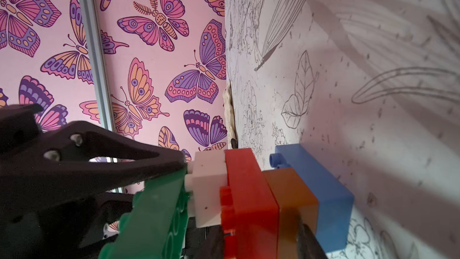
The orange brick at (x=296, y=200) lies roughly 23 mm from the fingertips.
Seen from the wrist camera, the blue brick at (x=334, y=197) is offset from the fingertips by 36 mm right.
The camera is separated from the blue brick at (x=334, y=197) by 99 mm.
